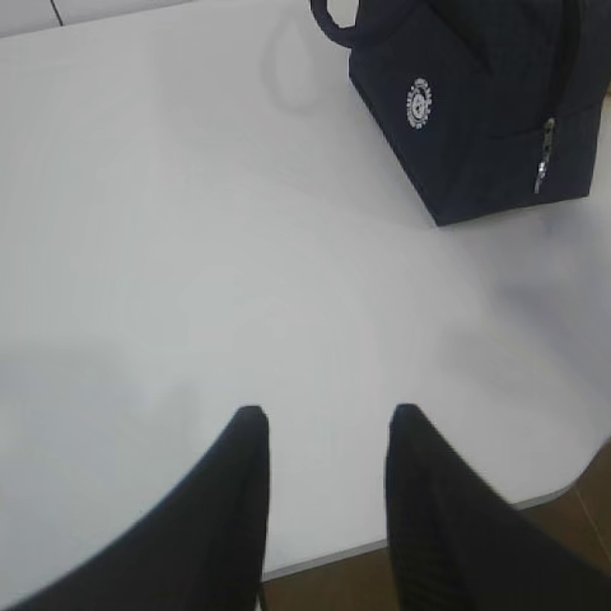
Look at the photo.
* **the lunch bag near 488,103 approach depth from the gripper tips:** 11.7in.
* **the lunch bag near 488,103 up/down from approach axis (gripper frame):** 1.5in up.
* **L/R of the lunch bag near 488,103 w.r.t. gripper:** Right.
